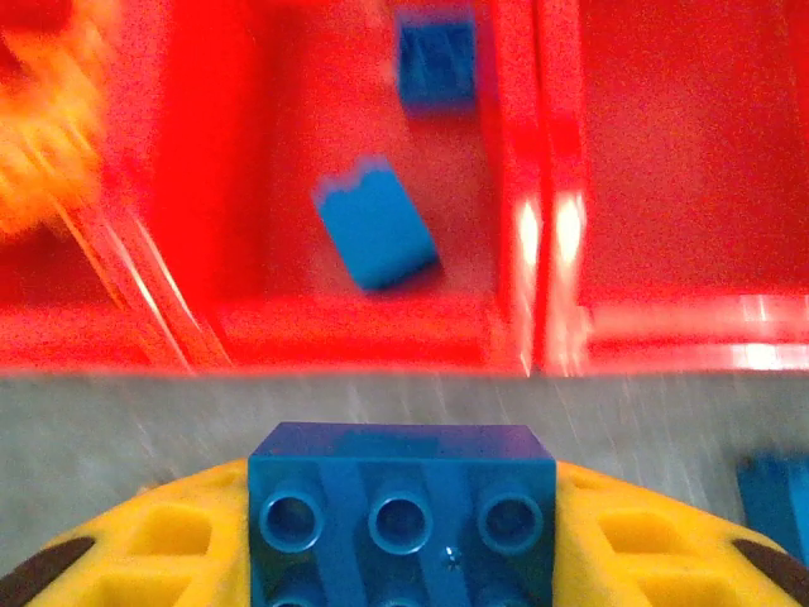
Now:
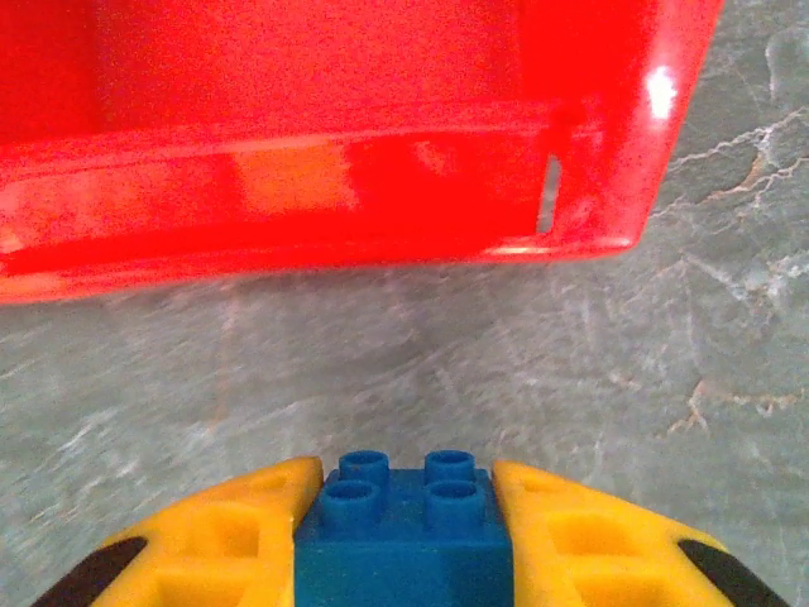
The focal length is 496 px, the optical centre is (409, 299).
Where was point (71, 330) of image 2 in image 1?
[519, 386]
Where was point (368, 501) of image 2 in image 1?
on the gripper
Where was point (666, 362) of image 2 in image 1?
out of view
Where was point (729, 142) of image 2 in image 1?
out of view
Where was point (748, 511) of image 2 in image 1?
out of view
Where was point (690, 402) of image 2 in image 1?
out of view
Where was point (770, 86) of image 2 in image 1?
out of view
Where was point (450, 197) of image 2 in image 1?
out of view
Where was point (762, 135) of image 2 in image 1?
out of view
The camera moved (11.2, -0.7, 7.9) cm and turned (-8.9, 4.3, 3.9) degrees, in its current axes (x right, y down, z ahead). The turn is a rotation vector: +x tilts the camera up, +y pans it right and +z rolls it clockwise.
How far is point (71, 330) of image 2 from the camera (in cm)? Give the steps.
Same point in image 1: (519, 386)
Lens distortion: small
Without the rotation = (519, 386) rotated by (8.9, -4.3, -3.9) degrees = (482, 301)
Shift in x = 482 − 71 = 411 px
Pixels from centre = 482 − 409 = 73 px
Depth = (focal length × move right − pixels from centre × move ahead) / shift = (496 × 11.2 − 73 × 7.9) / 411 = (5555.2 − 576.7) / 411 = 4978.5 / 411 = 12.1 cm
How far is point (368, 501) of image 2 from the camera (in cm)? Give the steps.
Same point in image 1: it moves with the camera, so can't triangulate
Estimated depth ≈ 7.0 cm
